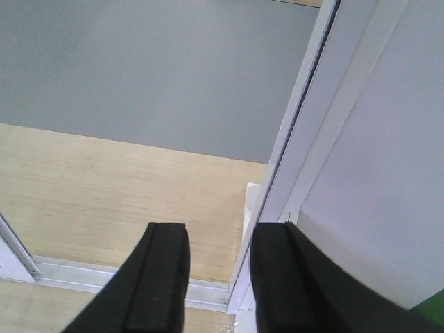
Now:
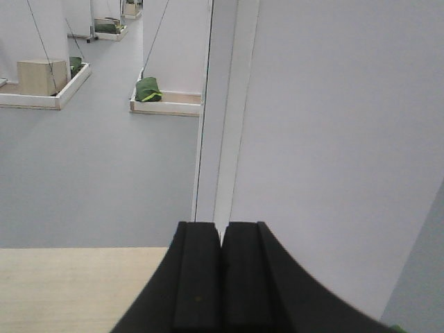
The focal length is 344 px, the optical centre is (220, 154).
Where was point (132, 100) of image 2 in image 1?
out of view
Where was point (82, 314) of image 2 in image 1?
[153, 210]
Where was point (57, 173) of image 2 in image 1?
[135, 61]
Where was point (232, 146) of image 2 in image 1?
[322, 150]
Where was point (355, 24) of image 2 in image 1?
out of view
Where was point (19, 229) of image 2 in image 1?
[101, 118]
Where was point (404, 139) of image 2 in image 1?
out of view
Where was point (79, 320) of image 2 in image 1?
[150, 215]
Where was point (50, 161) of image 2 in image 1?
[128, 46]
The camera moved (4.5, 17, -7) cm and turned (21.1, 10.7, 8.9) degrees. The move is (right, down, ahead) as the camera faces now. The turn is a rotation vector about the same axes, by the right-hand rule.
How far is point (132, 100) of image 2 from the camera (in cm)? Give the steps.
In image 1: out of view, so can't triangulate
Depth ~ 274.2 cm
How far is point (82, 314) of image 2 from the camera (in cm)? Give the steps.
In image 1: (153, 210)
Lens distortion: small
With the camera's turn undone = (153, 210) rotated by (-21.1, -10.7, -8.9) degrees = (89, 382)
Shift in y = 382 - 314 = 68 px
Pixels from centre = 382 - 154 = 228 px
Depth = (focal length * move down - pixels from centre * move ahead) / shift = (344 * 17 - 228 * (-7)) / 68 = (5848 - (-1596)) / 68 = 7444 / 68 = 109.5 cm
